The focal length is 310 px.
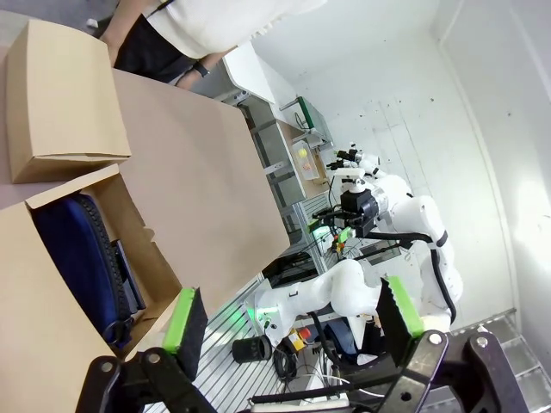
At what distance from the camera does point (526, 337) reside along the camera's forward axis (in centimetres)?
267.4

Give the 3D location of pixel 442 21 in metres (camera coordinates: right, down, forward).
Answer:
(1.678, -1.905, 2.403)

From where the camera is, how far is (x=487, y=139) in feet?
8.622

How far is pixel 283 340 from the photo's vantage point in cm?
115.3

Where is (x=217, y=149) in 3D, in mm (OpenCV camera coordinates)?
(-178, -189, 926)

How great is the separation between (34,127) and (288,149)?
1.675 metres

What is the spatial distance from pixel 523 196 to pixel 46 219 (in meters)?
3.257

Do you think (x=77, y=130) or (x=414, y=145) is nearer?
(x=77, y=130)

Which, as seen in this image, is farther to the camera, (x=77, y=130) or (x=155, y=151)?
(x=155, y=151)

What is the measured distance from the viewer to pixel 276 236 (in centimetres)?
112.7

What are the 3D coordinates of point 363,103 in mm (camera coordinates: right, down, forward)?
(963, -1182, 3195)

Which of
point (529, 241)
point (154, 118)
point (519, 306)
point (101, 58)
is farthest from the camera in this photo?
point (519, 306)

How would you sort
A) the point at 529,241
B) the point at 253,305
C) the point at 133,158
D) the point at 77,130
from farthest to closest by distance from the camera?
the point at 529,241 > the point at 253,305 > the point at 133,158 > the point at 77,130

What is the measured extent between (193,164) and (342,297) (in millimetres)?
597

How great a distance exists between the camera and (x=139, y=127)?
0.631 meters

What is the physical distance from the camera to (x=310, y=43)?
2671 mm

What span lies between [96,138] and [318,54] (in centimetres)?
302.3

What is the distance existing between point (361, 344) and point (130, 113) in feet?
7.535

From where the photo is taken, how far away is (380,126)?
3.179 meters

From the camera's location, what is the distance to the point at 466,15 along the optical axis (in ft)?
6.518

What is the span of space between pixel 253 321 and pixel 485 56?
2742 mm

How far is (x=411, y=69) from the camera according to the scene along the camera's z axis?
292.9 centimetres

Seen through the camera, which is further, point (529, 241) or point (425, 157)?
point (425, 157)
